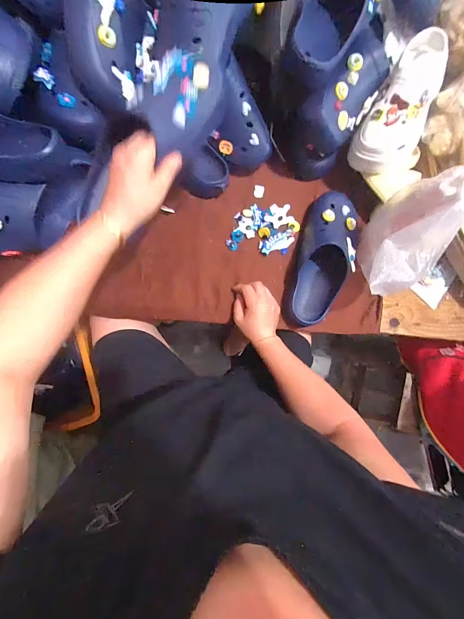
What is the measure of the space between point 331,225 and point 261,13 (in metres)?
0.37

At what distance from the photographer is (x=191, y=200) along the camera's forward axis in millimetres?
603

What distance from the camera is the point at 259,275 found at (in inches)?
23.70

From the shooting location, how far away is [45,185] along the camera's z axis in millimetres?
455

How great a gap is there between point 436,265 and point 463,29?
17.99 inches

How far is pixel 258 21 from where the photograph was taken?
502 millimetres

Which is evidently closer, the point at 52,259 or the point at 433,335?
the point at 52,259

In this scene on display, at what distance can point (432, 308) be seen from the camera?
2.130 ft

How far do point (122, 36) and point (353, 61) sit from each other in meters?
0.37

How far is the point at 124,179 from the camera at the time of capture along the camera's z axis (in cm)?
34.0

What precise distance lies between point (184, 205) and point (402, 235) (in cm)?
40.2

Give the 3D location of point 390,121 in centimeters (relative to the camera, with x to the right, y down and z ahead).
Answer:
(27.7, -32.9, 51.0)

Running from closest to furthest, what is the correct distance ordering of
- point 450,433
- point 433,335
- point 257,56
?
point 257,56 → point 433,335 → point 450,433

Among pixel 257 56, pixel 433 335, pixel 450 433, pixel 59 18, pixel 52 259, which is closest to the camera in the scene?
pixel 52 259

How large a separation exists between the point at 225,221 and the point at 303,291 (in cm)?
21.6

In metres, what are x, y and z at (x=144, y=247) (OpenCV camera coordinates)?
(-0.173, -0.123, 0.574)

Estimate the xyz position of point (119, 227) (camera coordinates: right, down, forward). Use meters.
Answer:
(-0.135, -0.098, 0.349)

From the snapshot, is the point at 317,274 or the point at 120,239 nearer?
the point at 120,239

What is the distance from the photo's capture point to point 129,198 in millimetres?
348

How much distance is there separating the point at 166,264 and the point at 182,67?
30.5cm

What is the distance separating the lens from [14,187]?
0.44 m

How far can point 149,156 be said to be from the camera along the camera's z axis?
34.5 centimetres
